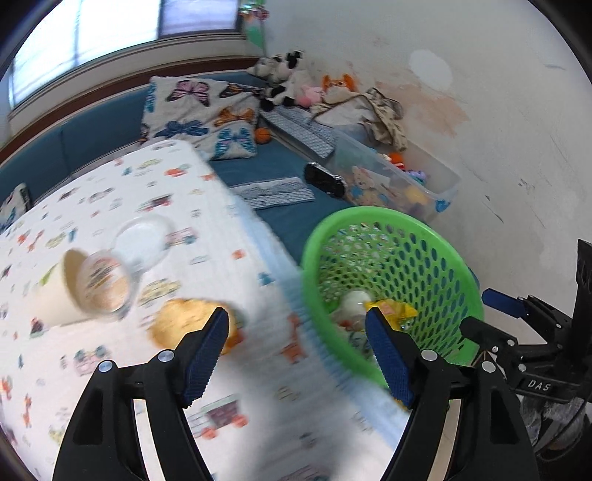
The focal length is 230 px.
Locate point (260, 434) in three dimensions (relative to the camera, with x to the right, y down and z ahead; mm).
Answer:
(-28, 146, 137)

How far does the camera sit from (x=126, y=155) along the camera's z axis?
1.177ft

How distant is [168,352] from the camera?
0.233ft

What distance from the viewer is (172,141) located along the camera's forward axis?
0.40 meters

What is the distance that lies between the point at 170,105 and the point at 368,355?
1.13 meters

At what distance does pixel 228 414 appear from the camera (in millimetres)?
144

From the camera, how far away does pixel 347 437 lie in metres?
0.14

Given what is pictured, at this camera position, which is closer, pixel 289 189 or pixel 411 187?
pixel 411 187

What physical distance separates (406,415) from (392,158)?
85.0 cm

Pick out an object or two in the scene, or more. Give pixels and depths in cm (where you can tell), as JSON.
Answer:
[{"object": "patterned tablecloth", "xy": [155, 192], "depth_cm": 29.3}, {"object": "paper cup", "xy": [62, 295]}]

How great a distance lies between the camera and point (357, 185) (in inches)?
28.97

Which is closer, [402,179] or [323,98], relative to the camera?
[402,179]

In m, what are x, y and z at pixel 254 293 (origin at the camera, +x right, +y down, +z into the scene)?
(-0.040, 0.041, 0.218)

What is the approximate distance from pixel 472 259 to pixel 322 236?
79.8 cm

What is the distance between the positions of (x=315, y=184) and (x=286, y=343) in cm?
73.5

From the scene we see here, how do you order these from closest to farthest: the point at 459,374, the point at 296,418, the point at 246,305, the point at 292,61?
the point at 459,374
the point at 296,418
the point at 246,305
the point at 292,61

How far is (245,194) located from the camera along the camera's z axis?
30.51 inches

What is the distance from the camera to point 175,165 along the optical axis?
0.34 metres
